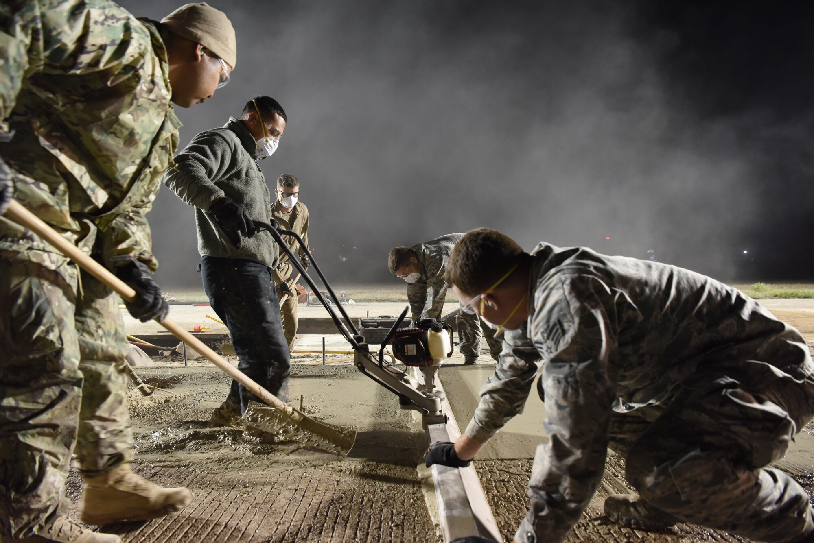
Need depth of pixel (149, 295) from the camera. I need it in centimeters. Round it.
Roughly 149 cm
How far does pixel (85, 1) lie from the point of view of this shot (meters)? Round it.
Roughly 1.17 m
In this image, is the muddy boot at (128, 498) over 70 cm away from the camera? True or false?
True
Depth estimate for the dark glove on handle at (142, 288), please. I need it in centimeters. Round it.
Roughly 149 cm
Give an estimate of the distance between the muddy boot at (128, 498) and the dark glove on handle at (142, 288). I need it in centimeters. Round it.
Roughly 58 cm
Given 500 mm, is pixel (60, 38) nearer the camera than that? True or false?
False
